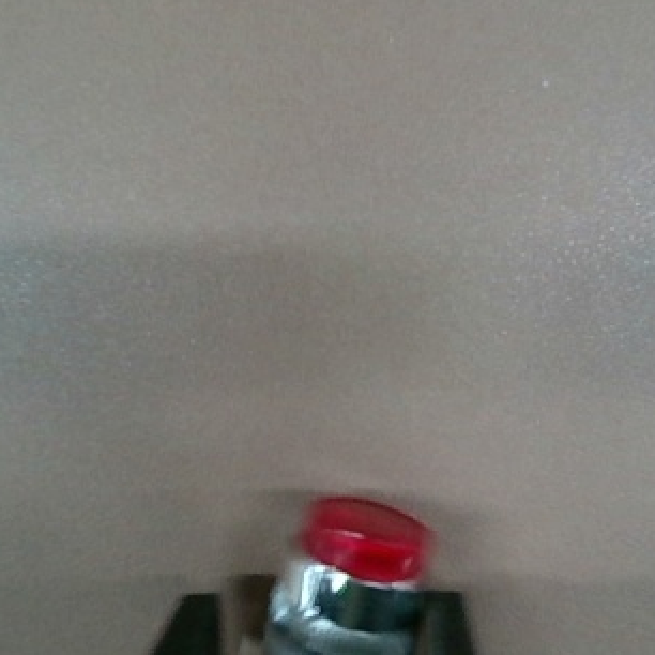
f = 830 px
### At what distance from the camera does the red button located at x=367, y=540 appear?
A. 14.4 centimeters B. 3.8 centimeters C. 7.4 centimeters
A

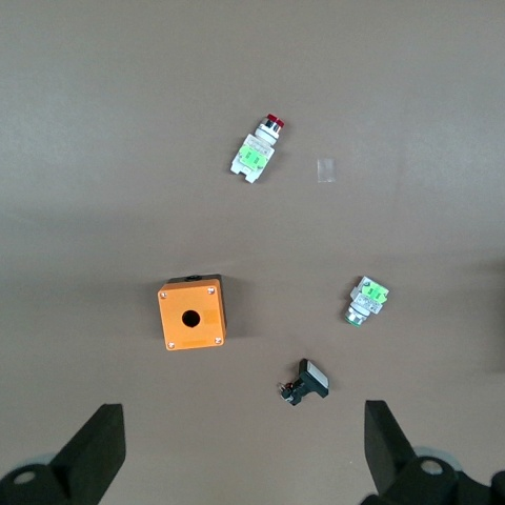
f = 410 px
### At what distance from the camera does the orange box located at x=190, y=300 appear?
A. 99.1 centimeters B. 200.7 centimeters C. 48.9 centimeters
C

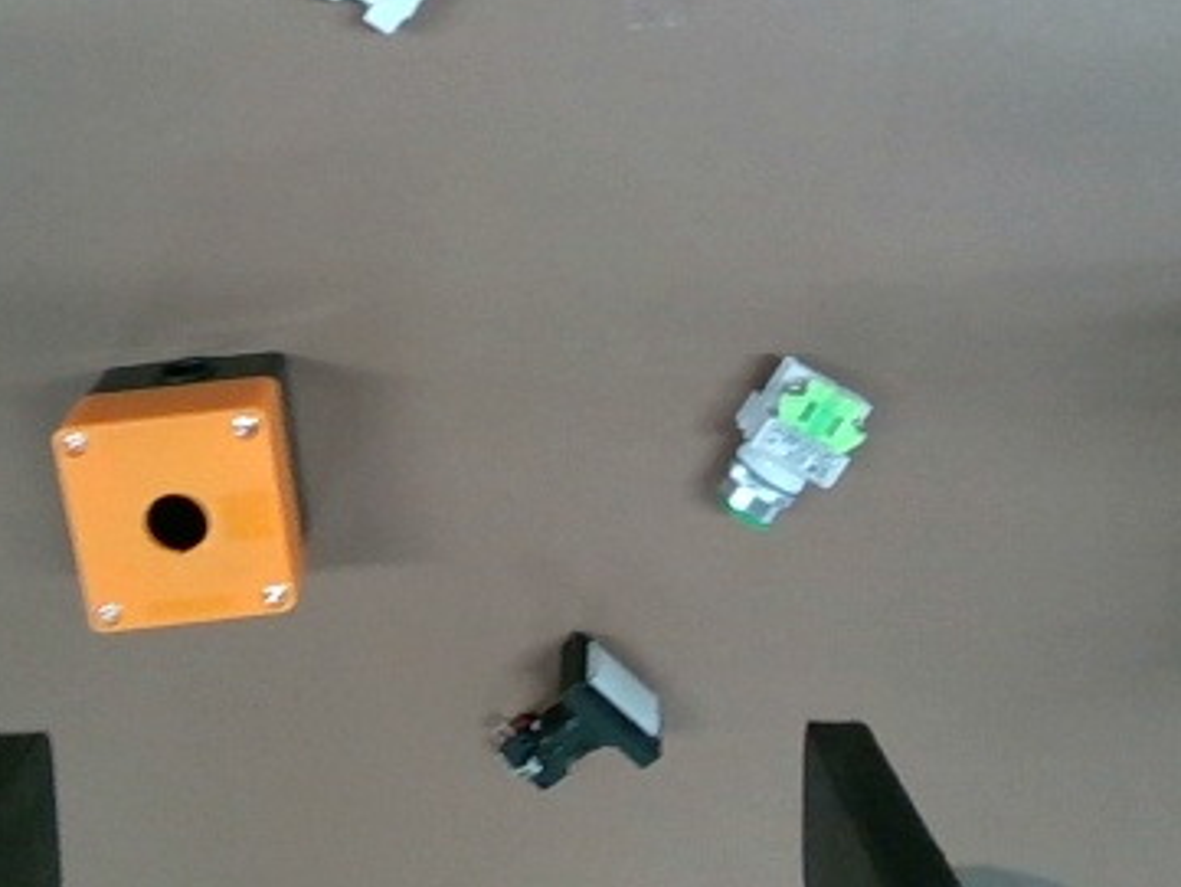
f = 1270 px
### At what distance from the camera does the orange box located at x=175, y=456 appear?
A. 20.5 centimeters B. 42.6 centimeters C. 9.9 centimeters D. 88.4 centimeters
B

